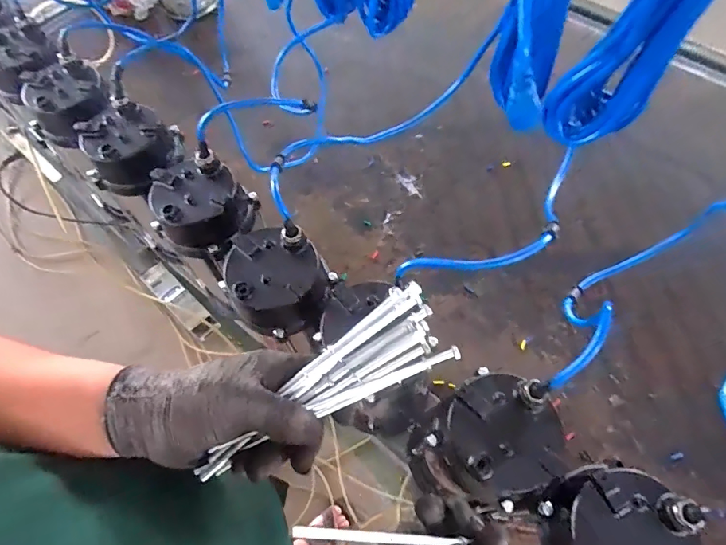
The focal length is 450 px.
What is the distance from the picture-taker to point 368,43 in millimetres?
1047

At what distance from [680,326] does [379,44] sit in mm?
849

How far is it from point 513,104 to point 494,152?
0.549 meters

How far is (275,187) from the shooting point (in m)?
0.512

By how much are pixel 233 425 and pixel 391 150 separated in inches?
28.38

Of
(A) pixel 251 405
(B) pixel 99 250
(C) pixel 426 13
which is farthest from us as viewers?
(B) pixel 99 250

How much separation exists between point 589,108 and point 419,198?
0.380 m

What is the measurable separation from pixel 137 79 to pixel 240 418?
1032 millimetres

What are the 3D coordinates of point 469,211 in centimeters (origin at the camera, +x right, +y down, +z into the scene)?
(21.9, -12.5, 92.5)

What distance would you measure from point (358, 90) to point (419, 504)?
3.144 feet

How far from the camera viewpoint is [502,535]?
33.7 centimetres

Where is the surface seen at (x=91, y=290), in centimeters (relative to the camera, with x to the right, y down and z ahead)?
(-103.4, 7.0, 171.3)

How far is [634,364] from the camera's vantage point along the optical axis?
27.69 inches

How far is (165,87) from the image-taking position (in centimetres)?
107.6

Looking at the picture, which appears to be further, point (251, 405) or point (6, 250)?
point (6, 250)

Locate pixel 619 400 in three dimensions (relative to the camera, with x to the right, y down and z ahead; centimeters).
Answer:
(39.5, 19.7, 67.6)

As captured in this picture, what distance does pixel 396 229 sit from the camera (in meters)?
0.822

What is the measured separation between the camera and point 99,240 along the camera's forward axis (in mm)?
1743

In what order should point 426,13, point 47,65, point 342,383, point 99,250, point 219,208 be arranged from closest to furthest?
point 342,383 → point 219,208 → point 47,65 → point 426,13 → point 99,250

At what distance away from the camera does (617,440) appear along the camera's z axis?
25.31 inches

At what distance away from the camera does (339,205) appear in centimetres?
87.9

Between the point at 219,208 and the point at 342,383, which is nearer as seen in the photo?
the point at 342,383
